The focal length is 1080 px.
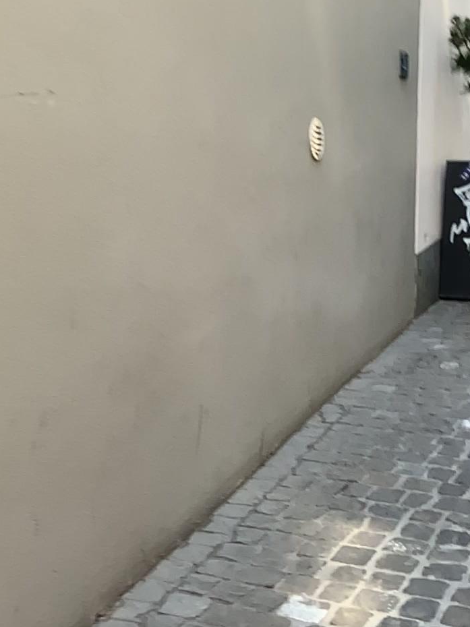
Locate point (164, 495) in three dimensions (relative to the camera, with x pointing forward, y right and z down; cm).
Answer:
(285, -19, 48)

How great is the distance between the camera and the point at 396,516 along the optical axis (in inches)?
119

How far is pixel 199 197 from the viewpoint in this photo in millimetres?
2971

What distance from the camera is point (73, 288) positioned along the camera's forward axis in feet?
7.74

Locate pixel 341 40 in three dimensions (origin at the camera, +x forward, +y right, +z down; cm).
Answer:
(424, 42, -108)

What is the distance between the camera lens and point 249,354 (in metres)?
3.38

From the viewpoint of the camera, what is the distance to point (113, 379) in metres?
2.56

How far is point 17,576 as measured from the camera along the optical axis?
220 cm

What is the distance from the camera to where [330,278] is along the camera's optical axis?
4130 mm

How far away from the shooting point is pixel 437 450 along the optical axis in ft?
11.6

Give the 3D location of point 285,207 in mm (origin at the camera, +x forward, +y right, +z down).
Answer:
(3622, 170, -357)

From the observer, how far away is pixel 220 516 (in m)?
3.09
